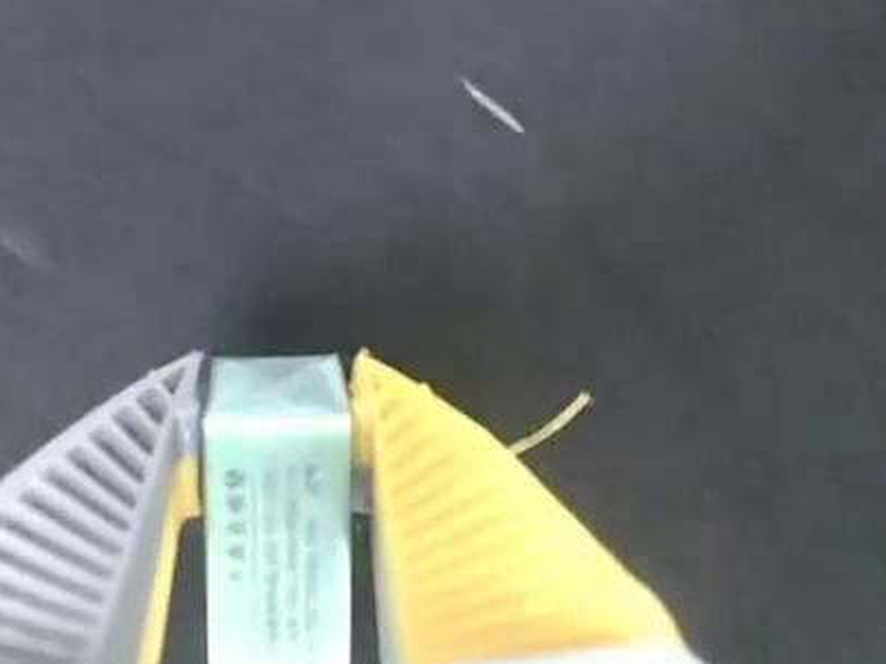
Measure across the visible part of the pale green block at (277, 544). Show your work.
Real span ≈ 1.8 cm
Edge pixels: (206, 546), (351, 543)
Span in the image = √((351 - 206)² + (546 - 543)²) = 145 px
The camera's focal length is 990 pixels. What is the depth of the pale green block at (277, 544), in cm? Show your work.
Depth = focal length × real span / span in the image = 990 × 1.8 / 145 = 12.3 cm
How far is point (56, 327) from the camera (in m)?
0.157
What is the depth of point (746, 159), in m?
0.166
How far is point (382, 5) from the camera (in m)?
0.154
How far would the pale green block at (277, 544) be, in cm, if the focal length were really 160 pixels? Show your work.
Depth = focal length × real span / span in the image = 160 × 1.8 / 145 = 2.0 cm
